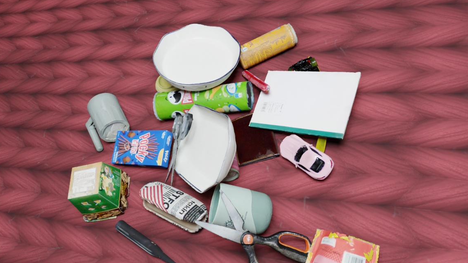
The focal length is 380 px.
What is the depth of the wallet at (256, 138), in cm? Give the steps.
Edge pixels: (247, 114), (260, 161)
Actual size parallel to the image plane ≈ 10.9 cm
Size in the image = √((260 − 247)² + (161 − 114)²) = 49 px
Distance from the camera = focal length × actual size ÷ size in the image = 380 × 10.9 ÷ 49 = 84.5 cm
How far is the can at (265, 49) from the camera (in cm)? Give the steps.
Edge pixels: (239, 59), (295, 32)
Actual size parallel to the image plane ≈ 15.4 cm
Size in the image = √((295 − 239)² + (59 − 32)²) = 62 px
Distance from the camera = focal length × actual size ÷ size in the image = 380 × 15.4 ÷ 62 = 94.4 cm
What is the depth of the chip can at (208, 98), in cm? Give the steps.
Edge pixels: (153, 107), (253, 95)
Actual size parallel to the image plane ≈ 24.4 cm
Size in the image = √((253 − 153)² + (107 − 95)²) = 101 px
Distance from the camera = focal length × actual size ÷ size in the image = 380 × 24.4 ÷ 101 = 91.8 cm
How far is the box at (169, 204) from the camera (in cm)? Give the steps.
Edge pixels: (140, 188), (205, 221)
Actual size parallel to the image plane ≈ 15.7 cm
Size in the image = √((205 − 140)² + (221 − 188)²) = 73 px
Distance from the camera = focal length × actual size ÷ size in the image = 380 × 15.7 ÷ 73 = 81.7 cm
